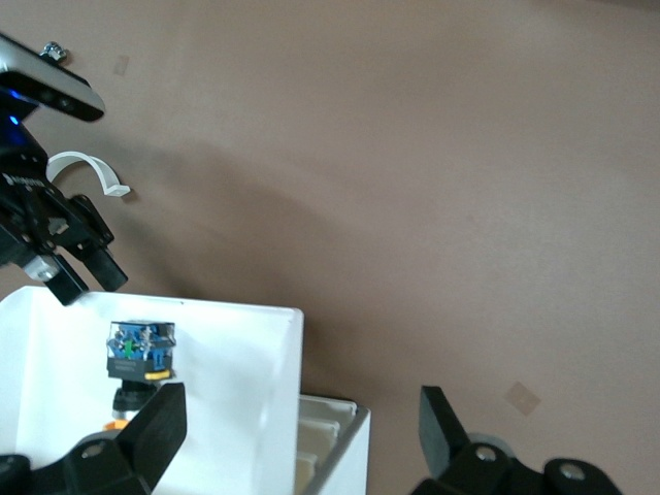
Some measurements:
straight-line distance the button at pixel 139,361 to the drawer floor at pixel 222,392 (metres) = 0.061
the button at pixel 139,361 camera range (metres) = 0.275
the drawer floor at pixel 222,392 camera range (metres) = 0.290
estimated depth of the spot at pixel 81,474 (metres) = 0.097
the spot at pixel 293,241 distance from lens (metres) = 0.502
